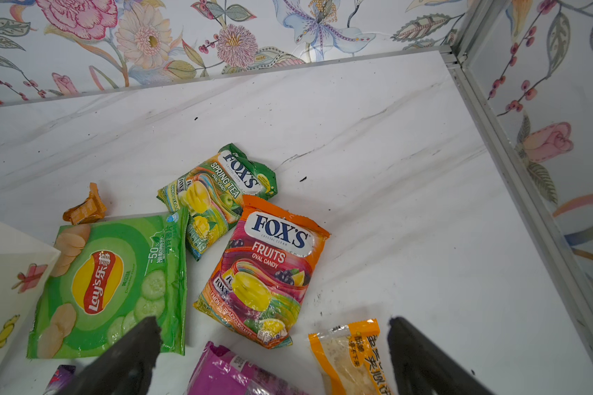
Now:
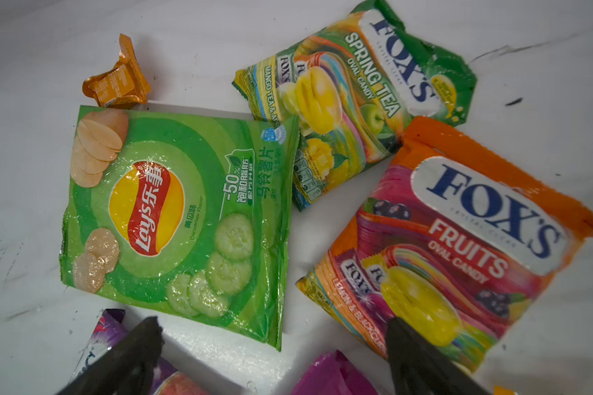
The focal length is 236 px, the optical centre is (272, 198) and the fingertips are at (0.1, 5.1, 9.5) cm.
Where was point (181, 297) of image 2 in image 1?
[117, 335]
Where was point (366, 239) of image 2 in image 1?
[224, 262]
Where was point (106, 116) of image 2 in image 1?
[76, 229]
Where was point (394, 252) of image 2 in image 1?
[237, 264]
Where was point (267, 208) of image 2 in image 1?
[170, 259]
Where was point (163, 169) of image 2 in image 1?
[111, 254]
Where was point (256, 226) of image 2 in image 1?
[166, 274]
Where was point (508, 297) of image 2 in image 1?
[289, 272]
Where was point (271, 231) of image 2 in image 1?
[173, 272]
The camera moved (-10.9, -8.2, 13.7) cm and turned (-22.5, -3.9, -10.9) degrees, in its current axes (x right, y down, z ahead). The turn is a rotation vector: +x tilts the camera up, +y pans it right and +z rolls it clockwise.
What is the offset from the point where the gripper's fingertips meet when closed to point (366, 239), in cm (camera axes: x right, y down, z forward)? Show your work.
Match in image 1: (224, 262)
Lens distortion: small
Corrected for the turn = (224, 262) rotated by (22.5, 3.9, 10.9) degrees = (239, 160)
Parallax in x = 239 - 366 = -127 px
Pixels from centre = 239 - 272 = -33 px
Depth = (focal length * move right - pixels from centre * move ahead) / parallax = (236 * (-10.9) - (-33) * 13.7) / (-127) = (-2572.4 - (-452.1)) / (-127) = -2120.3 / (-127) = 16.7 cm
Right of the camera ~ 6.7 cm
Down from the camera ~ 2.7 cm
From the fingertips = (right, down, depth) - fingertips = (6.7, 2.7, 16.7) - (0.1, 5.1, 9.5) = (6.6, -2.4, 7.2) cm
Between the fingers? no
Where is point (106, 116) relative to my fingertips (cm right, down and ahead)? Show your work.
Match in image 1: (76, 229)
Lens distortion: small, but non-square pixels can throw off triangulation
Estimated depth ~ 21.9 cm
Right of the camera ~ -15.4 cm
Down from the camera ~ -7.0 cm
From the fingertips = (right, down, depth) - fingertips = (-15.4, -7.0, 21.9) - (0.1, 5.1, 9.5) = (-15.5, -12.1, 12.4) cm
Between the fingers? no
